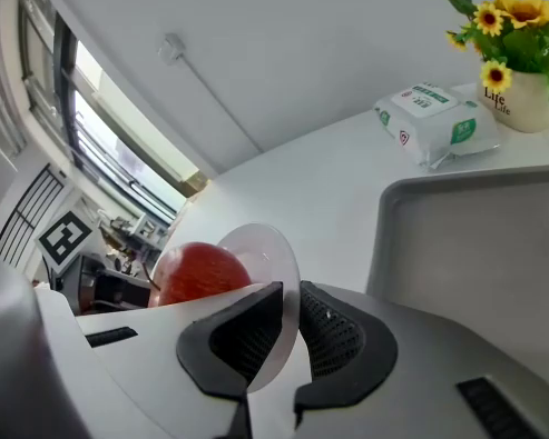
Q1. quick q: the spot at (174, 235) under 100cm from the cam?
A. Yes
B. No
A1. A.

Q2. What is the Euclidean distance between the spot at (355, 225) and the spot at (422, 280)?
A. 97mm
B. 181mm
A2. A.

